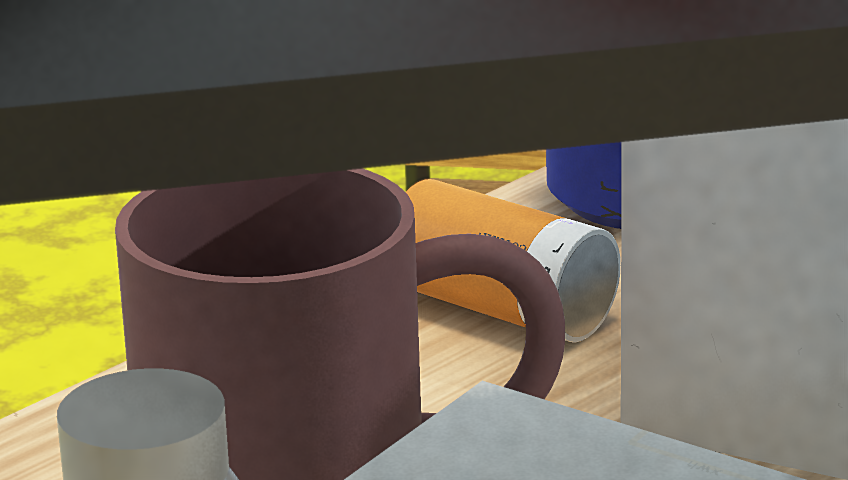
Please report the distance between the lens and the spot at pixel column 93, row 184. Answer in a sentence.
The camera depth at the spot at pixel column 93, row 184 is 12.8 in.
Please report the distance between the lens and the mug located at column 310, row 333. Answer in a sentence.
The camera depth at the mug located at column 310, row 333 is 23.2 in.
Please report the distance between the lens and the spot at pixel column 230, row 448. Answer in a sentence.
The camera depth at the spot at pixel column 230, row 448 is 23.6 in.
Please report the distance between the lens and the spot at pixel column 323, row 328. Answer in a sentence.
The camera depth at the spot at pixel column 323, row 328 is 23.2 in.
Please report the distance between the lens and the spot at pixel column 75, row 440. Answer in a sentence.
The camera depth at the spot at pixel column 75, row 440 is 17.8 in.
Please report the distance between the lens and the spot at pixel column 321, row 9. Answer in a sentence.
The camera depth at the spot at pixel column 321, row 9 is 13.7 in.
